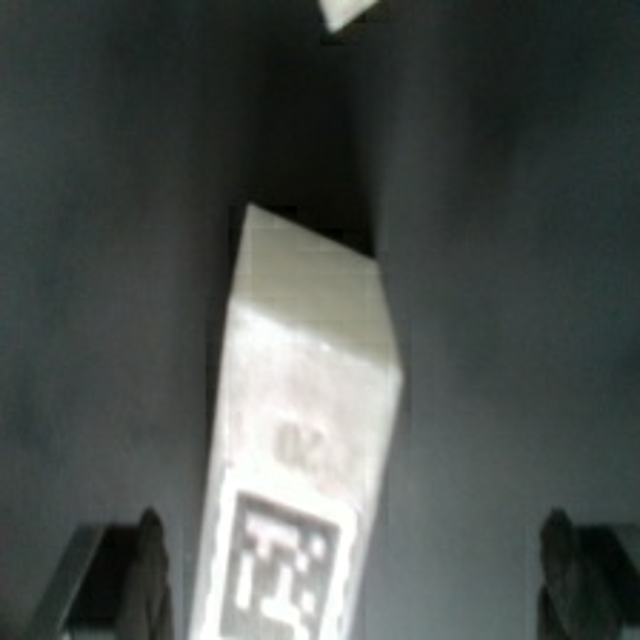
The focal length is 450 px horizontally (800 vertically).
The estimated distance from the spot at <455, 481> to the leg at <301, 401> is 6 centimetres.
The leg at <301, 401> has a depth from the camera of 8 centimetres.
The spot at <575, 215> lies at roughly 10 centimetres from the camera.
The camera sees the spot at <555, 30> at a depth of 9 centimetres.
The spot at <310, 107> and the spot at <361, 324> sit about 3 centimetres from each other.
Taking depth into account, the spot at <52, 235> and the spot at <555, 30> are 11 centimetres apart.
